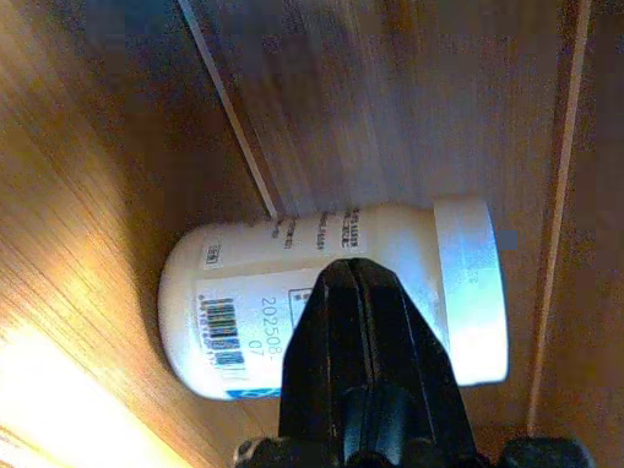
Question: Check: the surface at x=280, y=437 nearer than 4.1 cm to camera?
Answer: No

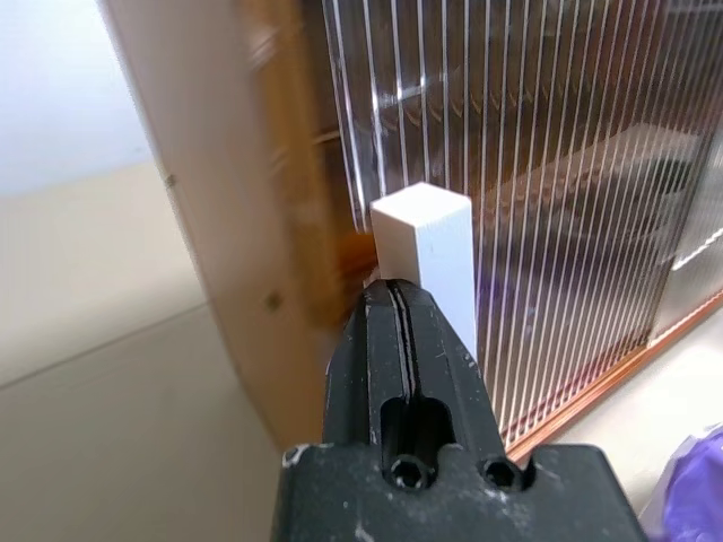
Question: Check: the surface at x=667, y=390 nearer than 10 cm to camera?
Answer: No

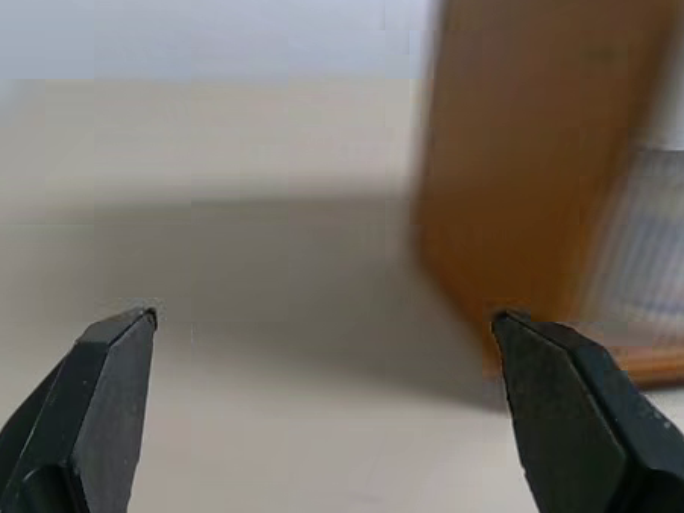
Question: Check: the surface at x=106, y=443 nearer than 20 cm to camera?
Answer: Yes

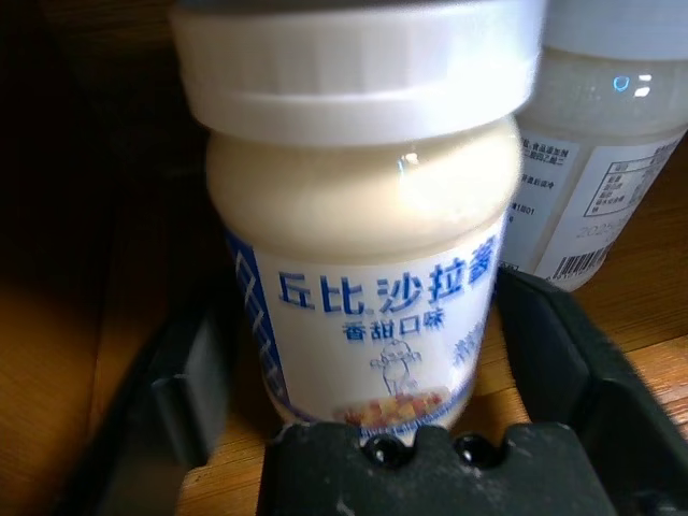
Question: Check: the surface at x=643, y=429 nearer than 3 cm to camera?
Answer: No

